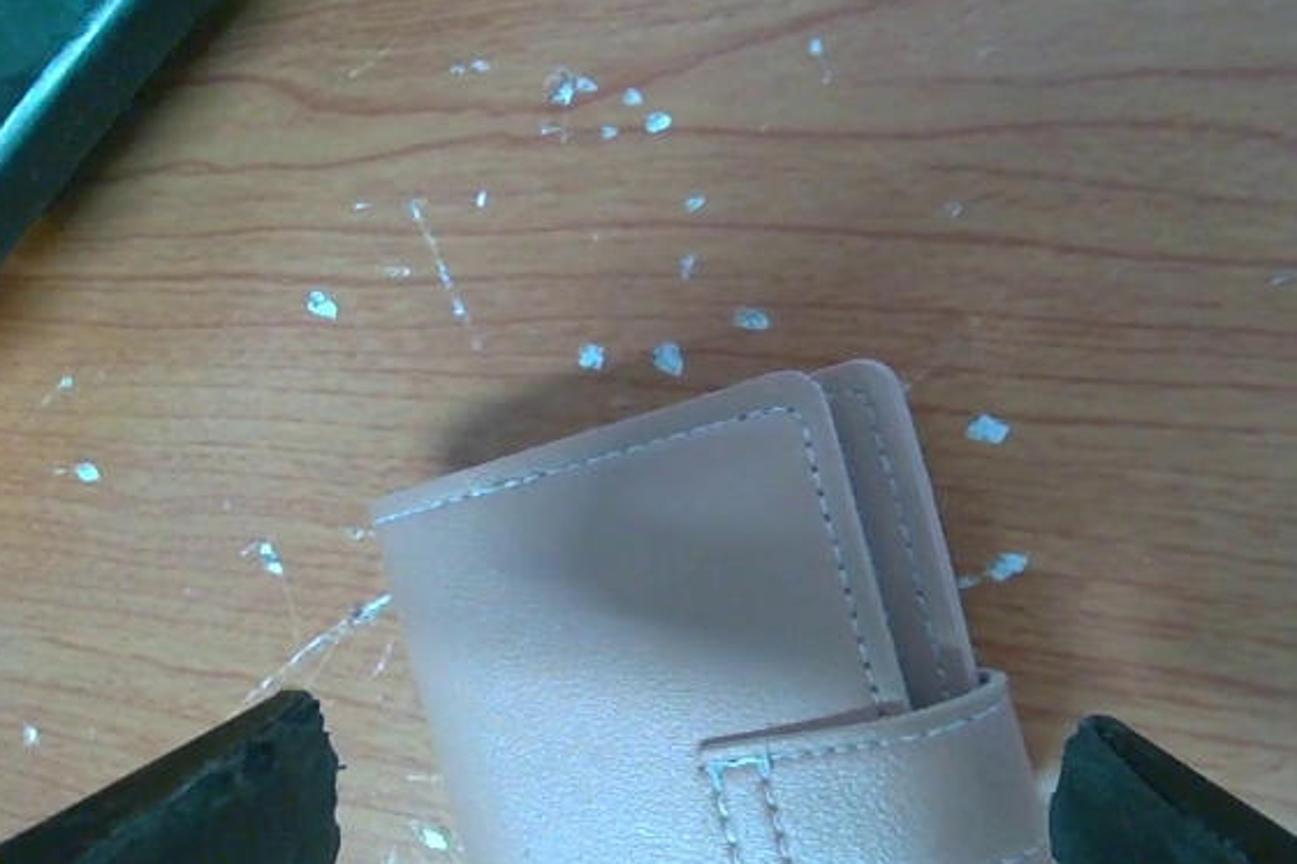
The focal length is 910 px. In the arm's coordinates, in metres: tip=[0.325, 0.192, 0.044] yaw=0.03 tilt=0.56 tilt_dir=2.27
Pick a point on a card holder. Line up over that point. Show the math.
Card holder: pixel (733, 753)
Spot straight below the gripper: (736, 712)
Offset right in the picture ≈ -0.001 m
Offset up in the picture ≈ -0.005 m
Picture right, in the arm's axes = (cos(yaw), sin(yaw)) = (cos(0.03), sin(0.03)) = (1.000, 0.030)
Picture up, in the arm's axes = (-sin(yaw), cos(yaw)) = (-0.030, 1.000)
Move = offset right × picture right + offset up × picture up = -0.001 × (1.000, 0.030) + (-0.005) × (-0.030, 1.000) = (-0.001, -0.005) m
Target = tip + move = (0.325, 0.192) + (-0.001, -0.005) = (0.324, 0.187) m
Distance to move = √((-0.001)² + (-0.005)²) = 0.005 m
Lined up before moving (within 0.02 m)? 0.005 < 0.02, so yes
